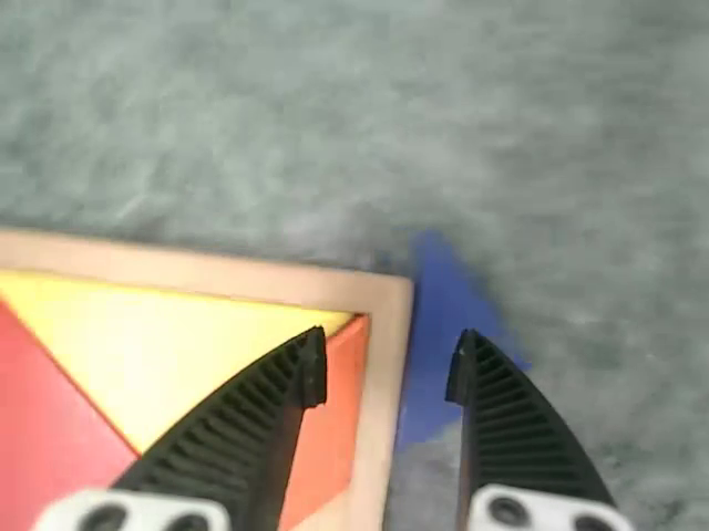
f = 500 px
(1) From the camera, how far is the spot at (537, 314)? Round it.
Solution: It's roughly 15cm from the lens.
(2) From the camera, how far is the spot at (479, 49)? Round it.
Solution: It's roughly 14cm from the lens.
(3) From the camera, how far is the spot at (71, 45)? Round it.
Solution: It's roughly 14cm from the lens.
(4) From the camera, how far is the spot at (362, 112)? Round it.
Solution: It's roughly 14cm from the lens.
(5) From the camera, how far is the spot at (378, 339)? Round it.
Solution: It's roughly 14cm from the lens.
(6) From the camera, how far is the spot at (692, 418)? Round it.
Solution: It's roughly 15cm from the lens.
